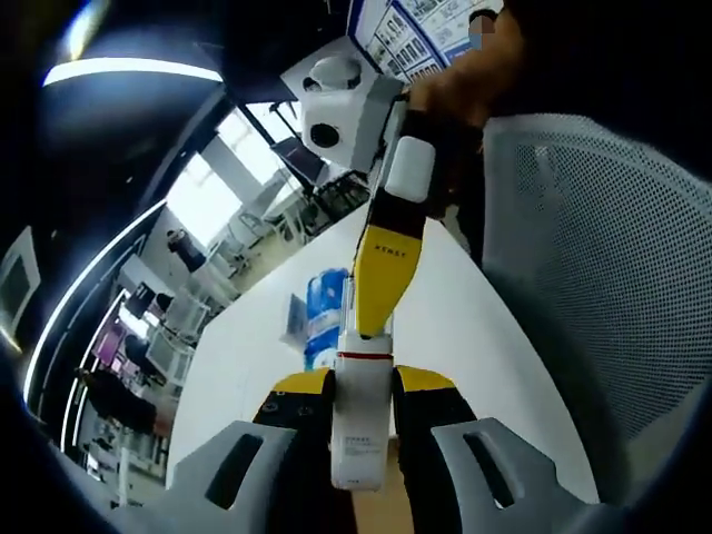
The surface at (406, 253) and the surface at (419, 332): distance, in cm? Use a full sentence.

The 3D distance between the surface at (406, 253) and the surface at (419, 332) comes to 25 centimetres.

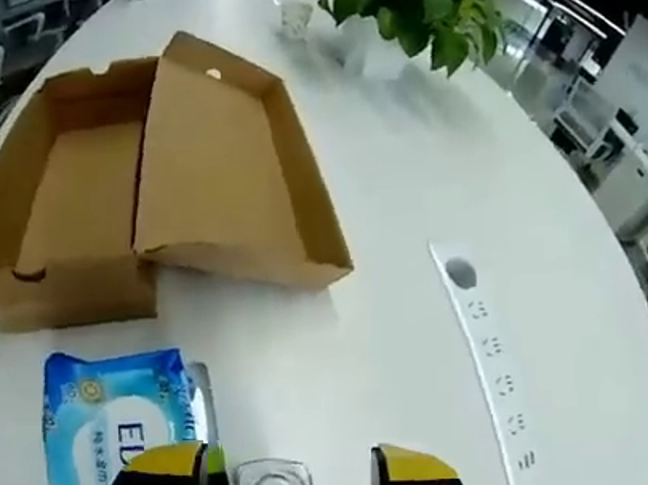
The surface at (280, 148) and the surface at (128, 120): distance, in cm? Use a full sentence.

The 3D distance between the surface at (280, 148) and the surface at (128, 120) comes to 21 centimetres.

